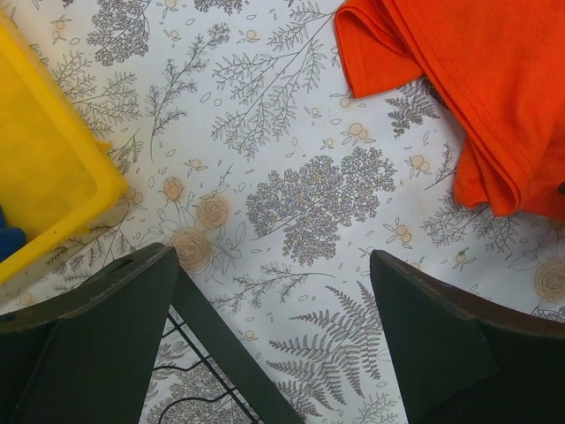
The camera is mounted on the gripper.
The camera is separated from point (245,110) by 294 millimetres.
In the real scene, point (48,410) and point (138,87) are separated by 277 millimetres, point to point.
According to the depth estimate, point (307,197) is 300 millimetres from the camera.
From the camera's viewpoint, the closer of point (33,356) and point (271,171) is point (33,356).
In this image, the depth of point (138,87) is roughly 293 millimetres.
